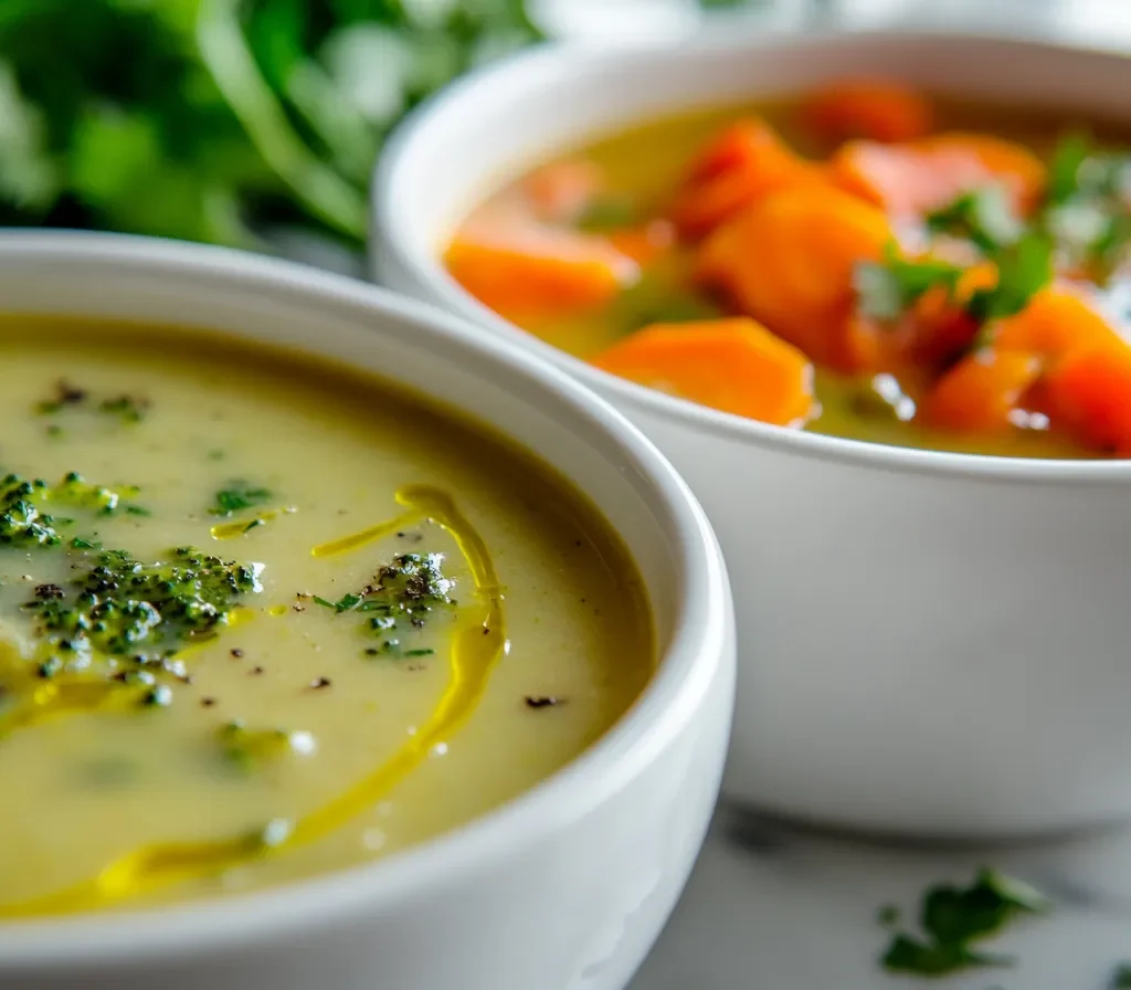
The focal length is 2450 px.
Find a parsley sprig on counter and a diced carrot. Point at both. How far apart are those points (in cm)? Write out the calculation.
Parsley sprig on counter: pixel (961, 926), depth ≈ 23.9 cm
Diced carrot: pixel (719, 367), depth ≈ 27.2 cm
Difference in the image plane ≈ 6.0 cm
Depth difference = 27.2 - 23.9 = 3.3 cm
Total distance = sqrt(difference in the image plane^2 + depth difference^2) = sqrt(6.0^2 + 3.3^2) = 6.8 cm
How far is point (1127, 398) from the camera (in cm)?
26.9
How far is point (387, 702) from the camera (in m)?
0.204
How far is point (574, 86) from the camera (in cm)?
35.1
